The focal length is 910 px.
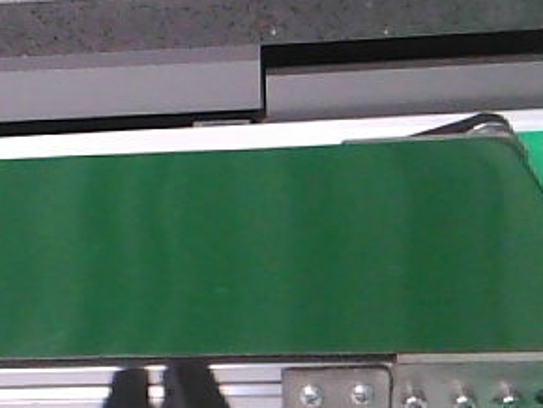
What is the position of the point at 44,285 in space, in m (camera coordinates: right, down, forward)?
(-0.084, 0.030, 0.334)

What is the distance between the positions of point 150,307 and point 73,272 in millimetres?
40

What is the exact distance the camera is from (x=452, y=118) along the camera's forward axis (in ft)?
2.009

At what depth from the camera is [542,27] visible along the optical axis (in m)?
0.583

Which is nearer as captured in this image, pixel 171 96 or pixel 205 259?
pixel 205 259

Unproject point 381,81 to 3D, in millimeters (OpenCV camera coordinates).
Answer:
(71, -81, 613)

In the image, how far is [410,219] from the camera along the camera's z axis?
0.367 m

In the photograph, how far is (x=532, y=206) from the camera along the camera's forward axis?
374 mm

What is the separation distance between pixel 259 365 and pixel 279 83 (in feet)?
1.134

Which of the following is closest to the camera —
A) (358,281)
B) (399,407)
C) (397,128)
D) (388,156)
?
(399,407)

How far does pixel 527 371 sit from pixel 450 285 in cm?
4.5

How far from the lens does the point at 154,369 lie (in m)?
0.293

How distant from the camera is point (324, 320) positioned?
0.311 metres

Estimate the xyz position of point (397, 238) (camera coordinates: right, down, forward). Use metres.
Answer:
(0.047, 0.013, 0.355)

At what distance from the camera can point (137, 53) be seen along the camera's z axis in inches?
23.39

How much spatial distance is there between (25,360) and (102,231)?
0.081 metres

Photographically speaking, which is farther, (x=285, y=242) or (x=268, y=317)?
(x=285, y=242)

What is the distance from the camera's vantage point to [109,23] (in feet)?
1.882

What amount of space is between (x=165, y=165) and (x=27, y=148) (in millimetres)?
219

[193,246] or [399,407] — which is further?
[193,246]

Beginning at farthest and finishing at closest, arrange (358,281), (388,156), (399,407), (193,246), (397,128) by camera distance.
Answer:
(397,128), (388,156), (193,246), (358,281), (399,407)

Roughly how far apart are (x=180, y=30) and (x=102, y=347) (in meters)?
0.318

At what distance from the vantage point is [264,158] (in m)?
0.417
